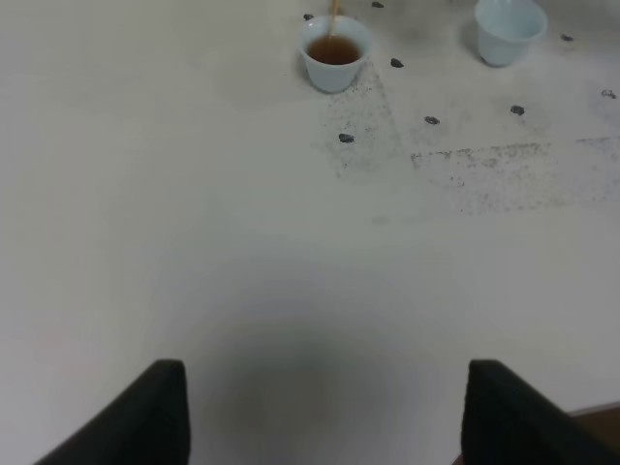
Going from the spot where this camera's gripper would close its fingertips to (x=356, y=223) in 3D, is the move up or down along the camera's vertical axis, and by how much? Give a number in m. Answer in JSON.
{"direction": "up", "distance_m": 0.039}

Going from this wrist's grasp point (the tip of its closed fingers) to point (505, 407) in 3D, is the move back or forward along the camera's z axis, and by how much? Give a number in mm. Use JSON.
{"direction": "back", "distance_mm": 24}

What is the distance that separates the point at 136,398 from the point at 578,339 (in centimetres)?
32.6

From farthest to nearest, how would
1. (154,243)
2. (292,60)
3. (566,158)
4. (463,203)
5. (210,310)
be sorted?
(292,60) > (566,158) > (463,203) > (154,243) > (210,310)

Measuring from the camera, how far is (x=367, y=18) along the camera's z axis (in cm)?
51.6

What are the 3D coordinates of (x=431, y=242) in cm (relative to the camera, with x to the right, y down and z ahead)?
(7.8, 0.4, 39.4)

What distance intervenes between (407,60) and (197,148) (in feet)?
0.627

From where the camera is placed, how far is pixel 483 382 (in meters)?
0.110

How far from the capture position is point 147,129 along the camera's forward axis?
0.437 metres

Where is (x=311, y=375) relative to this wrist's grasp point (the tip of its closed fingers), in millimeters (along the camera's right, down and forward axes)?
(-6, 51, 219)

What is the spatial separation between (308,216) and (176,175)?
9.9 cm

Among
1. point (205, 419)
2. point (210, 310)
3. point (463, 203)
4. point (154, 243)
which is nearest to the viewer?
point (205, 419)

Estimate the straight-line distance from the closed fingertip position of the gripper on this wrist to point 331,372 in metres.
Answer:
0.225

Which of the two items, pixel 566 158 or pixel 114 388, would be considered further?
pixel 566 158

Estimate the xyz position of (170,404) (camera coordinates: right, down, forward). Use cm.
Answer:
(-2.6, 3.0, 10.7)

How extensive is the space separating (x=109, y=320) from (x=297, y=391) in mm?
121

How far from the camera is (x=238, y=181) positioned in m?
0.415

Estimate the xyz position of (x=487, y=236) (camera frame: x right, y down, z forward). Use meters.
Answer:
(0.116, 0.000, 0.398)

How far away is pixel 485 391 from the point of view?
0.358 ft

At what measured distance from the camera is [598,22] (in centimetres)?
52.7

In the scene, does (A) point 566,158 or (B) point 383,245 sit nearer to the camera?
(B) point 383,245

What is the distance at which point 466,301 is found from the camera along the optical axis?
14.64 inches

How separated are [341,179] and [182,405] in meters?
0.315

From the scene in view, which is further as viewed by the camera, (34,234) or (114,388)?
(34,234)

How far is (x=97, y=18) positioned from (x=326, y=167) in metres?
0.246

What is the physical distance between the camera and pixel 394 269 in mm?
382

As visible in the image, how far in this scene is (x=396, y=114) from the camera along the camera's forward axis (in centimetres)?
45.4
